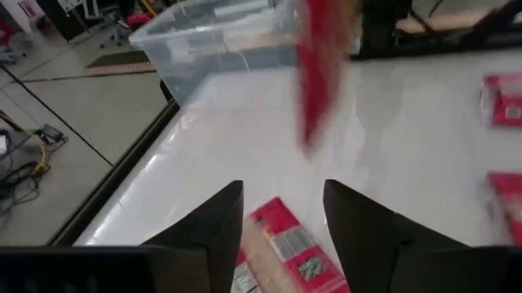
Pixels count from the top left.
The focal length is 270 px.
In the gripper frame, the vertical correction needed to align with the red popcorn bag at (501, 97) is 0.006 metres up.
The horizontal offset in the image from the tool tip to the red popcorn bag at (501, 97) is 0.282 metres right.
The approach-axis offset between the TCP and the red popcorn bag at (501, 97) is 0.230 metres.
